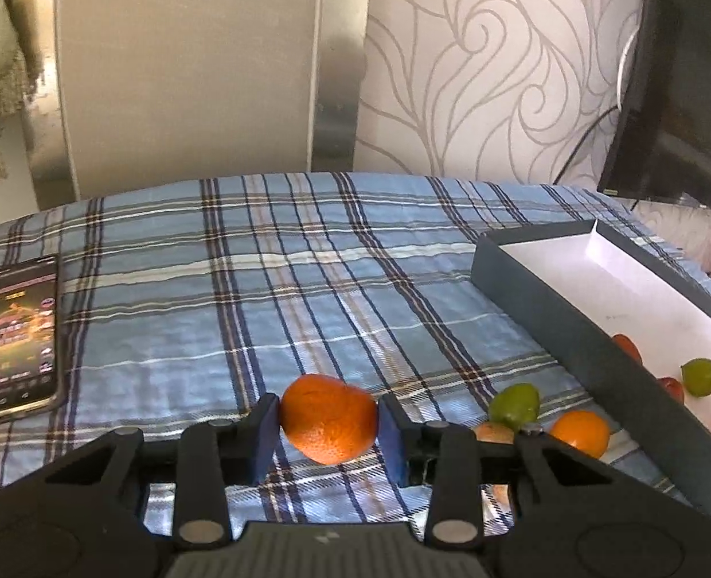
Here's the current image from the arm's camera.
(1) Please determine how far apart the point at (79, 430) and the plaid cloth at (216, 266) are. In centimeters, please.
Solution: 15.9
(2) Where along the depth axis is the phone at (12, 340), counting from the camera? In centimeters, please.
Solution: 20.4
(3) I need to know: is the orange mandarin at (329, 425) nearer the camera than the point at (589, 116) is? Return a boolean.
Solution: True
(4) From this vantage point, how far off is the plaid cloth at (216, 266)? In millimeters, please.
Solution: 301
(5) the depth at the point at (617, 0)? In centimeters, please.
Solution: 51.1
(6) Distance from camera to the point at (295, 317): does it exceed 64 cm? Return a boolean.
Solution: False
